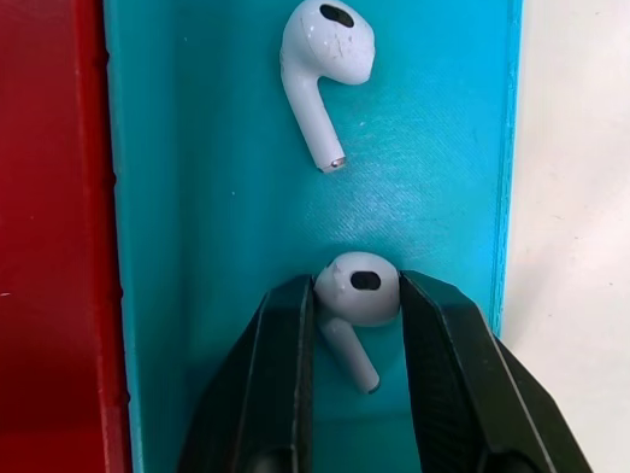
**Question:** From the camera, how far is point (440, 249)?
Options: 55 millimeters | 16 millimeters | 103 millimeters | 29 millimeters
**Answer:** 103 millimeters

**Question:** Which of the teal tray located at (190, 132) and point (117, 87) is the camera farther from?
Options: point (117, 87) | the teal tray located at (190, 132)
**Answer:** the teal tray located at (190, 132)

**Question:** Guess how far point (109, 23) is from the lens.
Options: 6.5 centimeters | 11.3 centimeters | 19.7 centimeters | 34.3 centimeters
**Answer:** 6.5 centimeters

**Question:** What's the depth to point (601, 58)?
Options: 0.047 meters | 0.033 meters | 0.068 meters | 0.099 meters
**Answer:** 0.099 meters

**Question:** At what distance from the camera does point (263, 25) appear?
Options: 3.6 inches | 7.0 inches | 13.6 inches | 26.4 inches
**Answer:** 3.6 inches

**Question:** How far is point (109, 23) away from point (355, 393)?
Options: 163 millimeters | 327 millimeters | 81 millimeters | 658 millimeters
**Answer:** 81 millimeters

